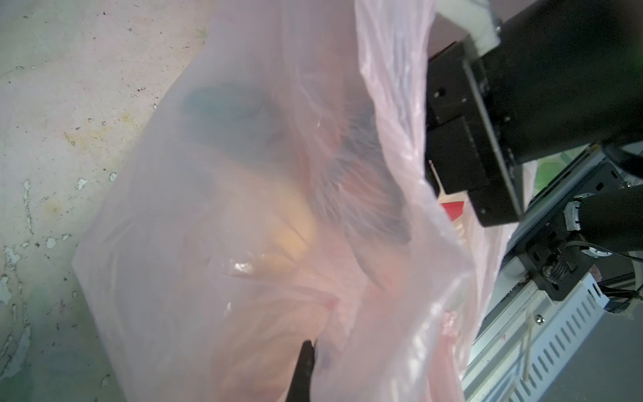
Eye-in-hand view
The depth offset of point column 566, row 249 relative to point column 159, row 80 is 0.039 metres.
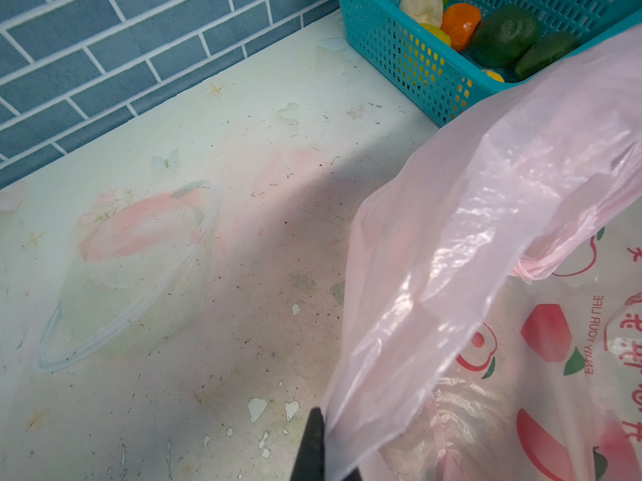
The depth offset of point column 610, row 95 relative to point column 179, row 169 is -0.313 metres.
